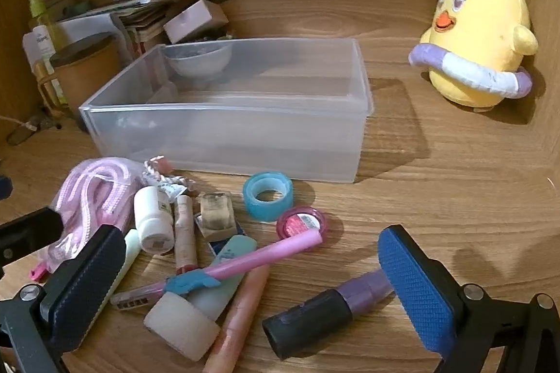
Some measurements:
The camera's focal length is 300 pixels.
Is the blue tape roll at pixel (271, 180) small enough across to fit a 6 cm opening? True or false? true
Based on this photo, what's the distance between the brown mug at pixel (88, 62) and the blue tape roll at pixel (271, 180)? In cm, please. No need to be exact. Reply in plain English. The real-world distance between the brown mug at pixel (88, 62) and the blue tape roll at pixel (271, 180) is approximately 25 cm.
